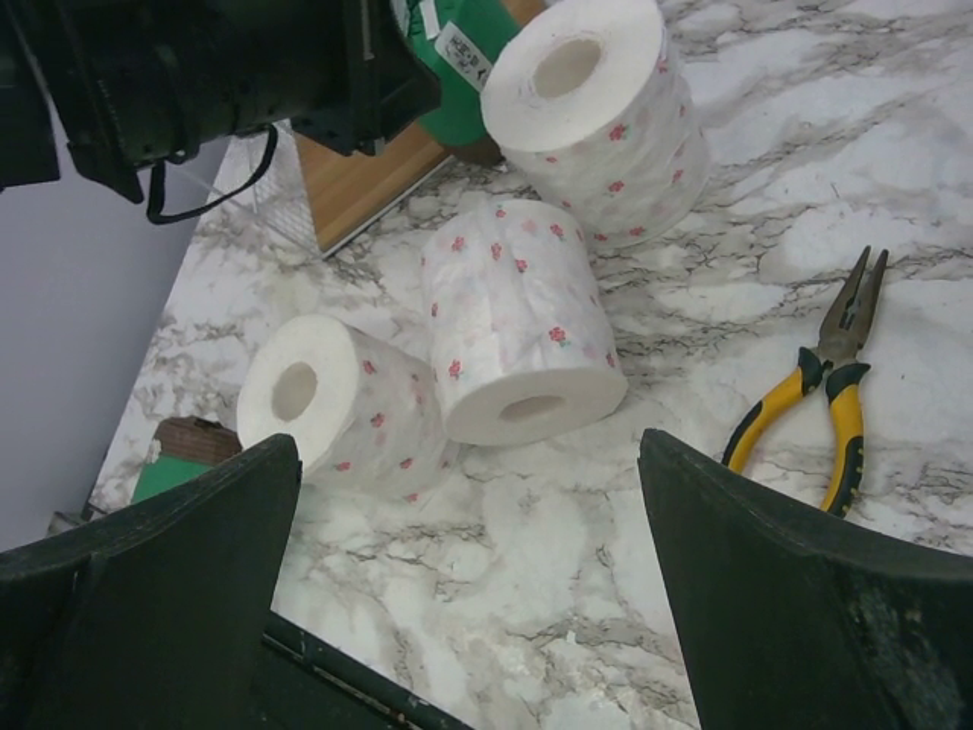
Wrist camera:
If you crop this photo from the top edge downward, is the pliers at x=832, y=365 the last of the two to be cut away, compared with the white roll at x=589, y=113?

Yes

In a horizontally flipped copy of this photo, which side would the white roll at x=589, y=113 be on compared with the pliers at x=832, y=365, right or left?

Right

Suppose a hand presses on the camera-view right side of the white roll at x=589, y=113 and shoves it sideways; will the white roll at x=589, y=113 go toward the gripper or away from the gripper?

Toward the gripper

